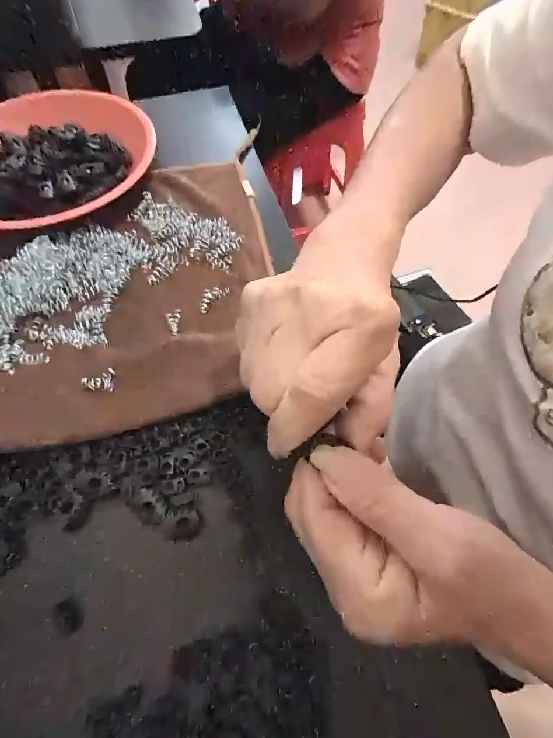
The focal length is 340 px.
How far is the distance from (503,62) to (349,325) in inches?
9.06

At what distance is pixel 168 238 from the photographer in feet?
0.949

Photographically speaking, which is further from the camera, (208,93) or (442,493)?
(208,93)

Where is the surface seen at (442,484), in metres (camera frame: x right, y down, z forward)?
(0.131, 0.091, 0.271)

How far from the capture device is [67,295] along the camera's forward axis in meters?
0.260

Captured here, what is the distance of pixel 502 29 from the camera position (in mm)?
223

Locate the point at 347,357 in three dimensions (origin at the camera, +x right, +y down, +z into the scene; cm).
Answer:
(2.9, -0.5, 14.0)

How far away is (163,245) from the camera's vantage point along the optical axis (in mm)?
287

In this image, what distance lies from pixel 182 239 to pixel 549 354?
0.272m

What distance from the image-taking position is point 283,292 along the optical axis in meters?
0.156

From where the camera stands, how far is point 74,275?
267 millimetres

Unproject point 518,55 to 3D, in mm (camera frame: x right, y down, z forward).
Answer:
(152, -197, 217)

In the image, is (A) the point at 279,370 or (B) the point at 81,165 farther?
(B) the point at 81,165

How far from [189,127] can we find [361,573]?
520 millimetres

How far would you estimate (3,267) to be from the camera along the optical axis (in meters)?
0.263

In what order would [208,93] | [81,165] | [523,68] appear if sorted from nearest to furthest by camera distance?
[523,68]
[81,165]
[208,93]

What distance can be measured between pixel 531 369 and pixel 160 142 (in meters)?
0.500

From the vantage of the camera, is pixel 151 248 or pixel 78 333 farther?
pixel 151 248

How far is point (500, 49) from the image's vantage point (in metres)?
0.224

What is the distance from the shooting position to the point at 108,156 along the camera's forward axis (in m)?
0.321

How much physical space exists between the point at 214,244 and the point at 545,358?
246 mm

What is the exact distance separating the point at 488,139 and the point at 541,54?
0.050 meters

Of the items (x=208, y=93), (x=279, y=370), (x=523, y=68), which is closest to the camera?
(x=279, y=370)
